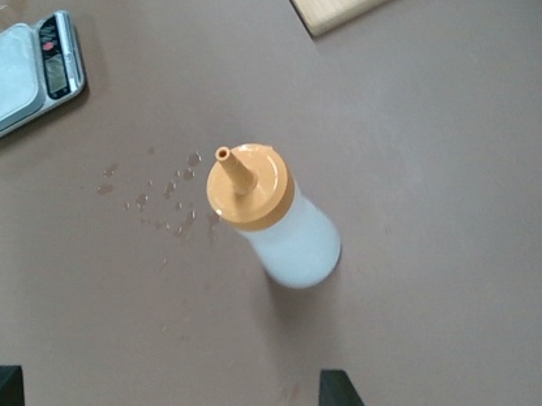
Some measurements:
I'm aiming for the sauce bottle: left or right from here?
=> Right.
find the forward offset of the sauce bottle from the fingertips along the gripper's pointing direction
=> 15.4 centimetres.
